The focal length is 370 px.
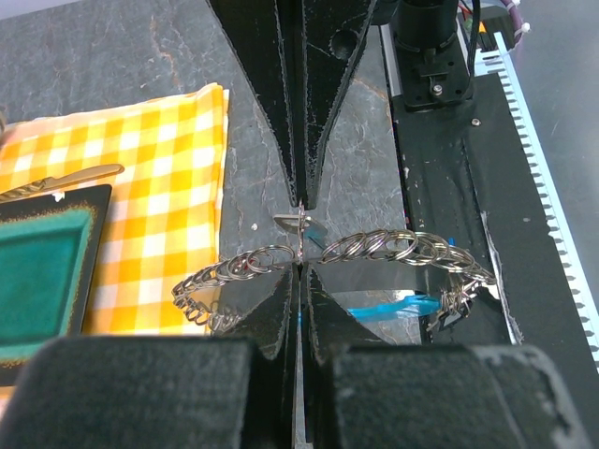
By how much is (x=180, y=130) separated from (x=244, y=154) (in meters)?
0.095

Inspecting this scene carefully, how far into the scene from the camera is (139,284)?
37.2 cm

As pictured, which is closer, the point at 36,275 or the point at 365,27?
the point at 365,27

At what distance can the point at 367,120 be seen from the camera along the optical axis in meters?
0.402

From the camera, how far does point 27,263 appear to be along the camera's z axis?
1.331 feet

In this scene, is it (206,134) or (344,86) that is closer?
(344,86)

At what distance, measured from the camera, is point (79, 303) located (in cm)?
36.2

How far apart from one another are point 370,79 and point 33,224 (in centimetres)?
42.6

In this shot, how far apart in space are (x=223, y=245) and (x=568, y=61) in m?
0.405

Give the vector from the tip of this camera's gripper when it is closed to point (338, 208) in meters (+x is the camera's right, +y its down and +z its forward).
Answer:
(0.035, -0.036, 0.217)

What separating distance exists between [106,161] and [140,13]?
0.281 meters

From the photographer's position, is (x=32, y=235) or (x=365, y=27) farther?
(x=32, y=235)

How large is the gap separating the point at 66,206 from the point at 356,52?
0.421 m

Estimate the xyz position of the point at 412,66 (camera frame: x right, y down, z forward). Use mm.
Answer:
(119, -176, 404)

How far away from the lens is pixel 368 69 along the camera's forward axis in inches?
16.94

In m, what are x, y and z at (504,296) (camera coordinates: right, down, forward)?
(0.164, 0.059, 0.299)

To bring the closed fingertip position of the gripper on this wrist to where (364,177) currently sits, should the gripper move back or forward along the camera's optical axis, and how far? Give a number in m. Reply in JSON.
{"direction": "forward", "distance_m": 0.225}

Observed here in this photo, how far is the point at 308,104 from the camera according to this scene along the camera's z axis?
0.122 m

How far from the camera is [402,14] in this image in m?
0.379

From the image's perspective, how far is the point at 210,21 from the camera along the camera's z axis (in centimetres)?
52.8

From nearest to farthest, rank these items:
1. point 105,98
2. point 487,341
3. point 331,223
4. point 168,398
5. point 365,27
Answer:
point 168,398 < point 365,27 < point 487,341 < point 331,223 < point 105,98

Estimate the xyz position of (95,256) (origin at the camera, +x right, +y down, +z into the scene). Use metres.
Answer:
(-0.218, 0.033, 0.380)

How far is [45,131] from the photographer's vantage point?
0.497m

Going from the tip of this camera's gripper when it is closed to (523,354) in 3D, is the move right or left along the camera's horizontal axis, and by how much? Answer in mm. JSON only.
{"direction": "right", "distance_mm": 22}

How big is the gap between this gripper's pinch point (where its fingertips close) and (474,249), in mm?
228

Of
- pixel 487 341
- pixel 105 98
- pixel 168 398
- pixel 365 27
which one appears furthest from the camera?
pixel 105 98
